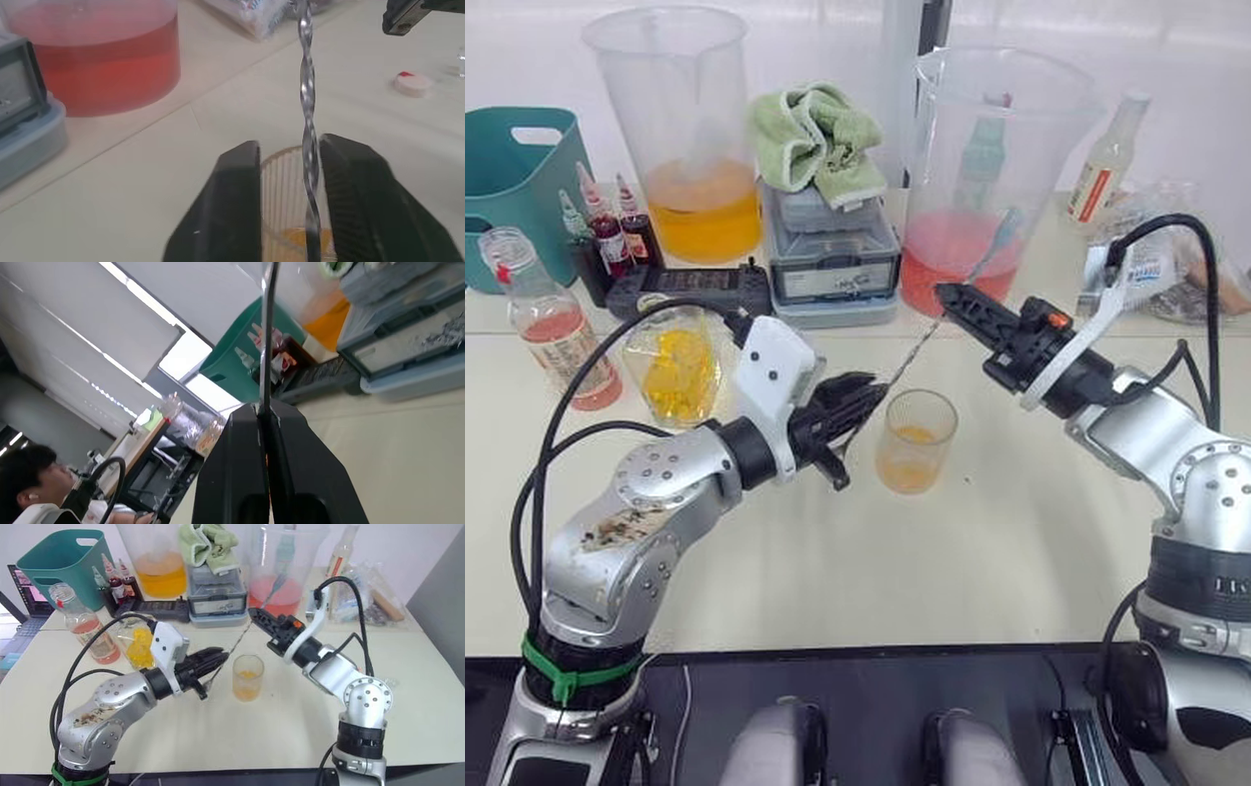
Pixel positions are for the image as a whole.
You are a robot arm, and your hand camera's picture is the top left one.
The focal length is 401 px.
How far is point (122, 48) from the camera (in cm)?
35.3
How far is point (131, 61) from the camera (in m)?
0.363
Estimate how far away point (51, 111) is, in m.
0.322
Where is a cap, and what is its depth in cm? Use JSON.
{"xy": [412, 83], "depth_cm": 41.5}
